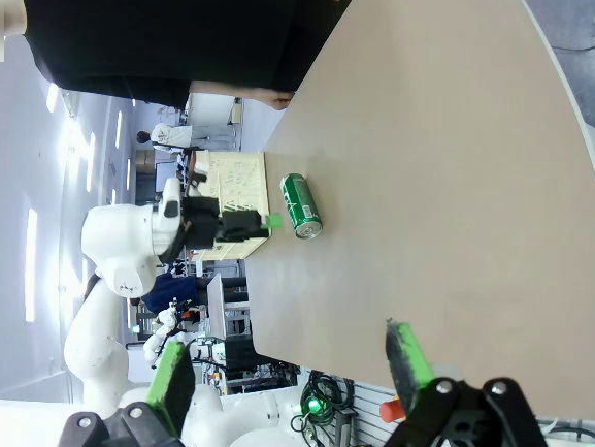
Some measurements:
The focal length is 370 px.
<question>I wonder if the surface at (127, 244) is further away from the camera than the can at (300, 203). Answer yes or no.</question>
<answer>No</answer>
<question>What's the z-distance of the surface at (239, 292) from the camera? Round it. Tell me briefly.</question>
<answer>359 centimetres or so.</answer>
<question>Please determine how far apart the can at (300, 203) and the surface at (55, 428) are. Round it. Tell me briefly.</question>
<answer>Around 187 centimetres, point to point.</answer>
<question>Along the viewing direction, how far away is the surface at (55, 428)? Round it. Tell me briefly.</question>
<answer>Approximately 147 centimetres.</answer>
